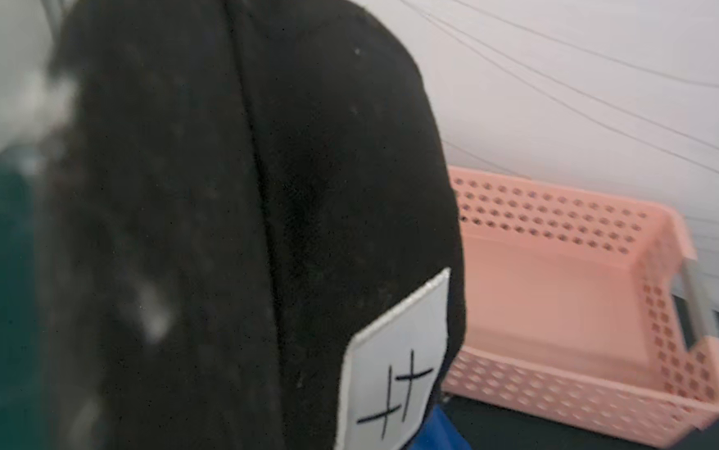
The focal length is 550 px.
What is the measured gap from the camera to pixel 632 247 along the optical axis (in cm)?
62.8

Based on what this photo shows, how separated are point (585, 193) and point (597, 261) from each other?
84 mm

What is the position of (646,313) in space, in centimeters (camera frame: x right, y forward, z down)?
(27.6, 61.3, 8.1)

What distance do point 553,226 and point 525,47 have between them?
180mm

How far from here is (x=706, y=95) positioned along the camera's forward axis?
543 millimetres

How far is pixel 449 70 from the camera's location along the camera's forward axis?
0.61 metres

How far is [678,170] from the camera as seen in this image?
591mm

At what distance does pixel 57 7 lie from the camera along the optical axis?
0.71m

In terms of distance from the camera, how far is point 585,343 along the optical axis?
0.59 m

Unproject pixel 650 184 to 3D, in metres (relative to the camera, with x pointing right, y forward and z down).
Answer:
(0.281, 0.610, -0.039)

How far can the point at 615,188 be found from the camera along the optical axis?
24.72 inches

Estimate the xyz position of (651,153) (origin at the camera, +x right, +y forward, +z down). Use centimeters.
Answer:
(27.3, 59.1, -6.5)

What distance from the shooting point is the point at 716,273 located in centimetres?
63.6

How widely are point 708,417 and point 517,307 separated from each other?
0.18 metres

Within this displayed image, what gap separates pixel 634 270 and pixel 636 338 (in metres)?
0.07

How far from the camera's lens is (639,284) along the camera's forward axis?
63.9 cm

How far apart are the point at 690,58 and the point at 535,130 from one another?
5.53 inches
